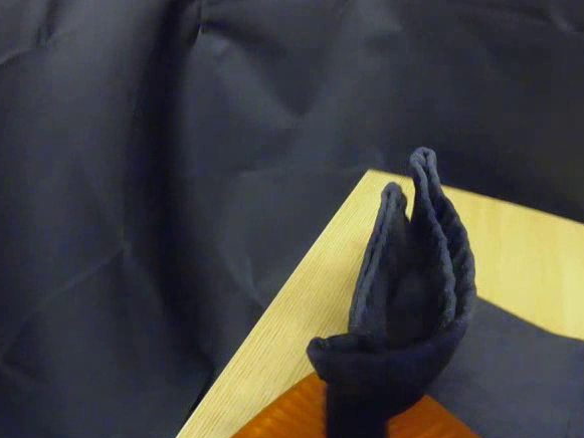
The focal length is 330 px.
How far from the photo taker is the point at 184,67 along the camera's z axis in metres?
0.469

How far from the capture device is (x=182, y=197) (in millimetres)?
565

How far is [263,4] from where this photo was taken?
402 mm

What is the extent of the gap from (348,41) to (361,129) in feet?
0.507

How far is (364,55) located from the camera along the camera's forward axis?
0.384 m

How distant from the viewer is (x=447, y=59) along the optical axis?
32.2 cm

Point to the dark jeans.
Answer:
[407, 294]

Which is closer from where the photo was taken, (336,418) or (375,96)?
(336,418)

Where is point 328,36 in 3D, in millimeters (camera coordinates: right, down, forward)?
(37, -301, 396)

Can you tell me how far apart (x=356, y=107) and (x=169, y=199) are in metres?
0.355

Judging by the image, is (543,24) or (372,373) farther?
(543,24)

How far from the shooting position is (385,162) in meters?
0.473

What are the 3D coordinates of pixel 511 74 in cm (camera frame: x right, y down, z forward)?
(24.9, -20.8, 28.5)

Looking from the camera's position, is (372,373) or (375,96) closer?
(372,373)

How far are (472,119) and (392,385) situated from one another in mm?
383

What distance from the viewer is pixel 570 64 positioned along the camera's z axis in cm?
22.7

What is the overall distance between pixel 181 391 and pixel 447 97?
93.1 centimetres

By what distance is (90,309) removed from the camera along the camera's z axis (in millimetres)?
441
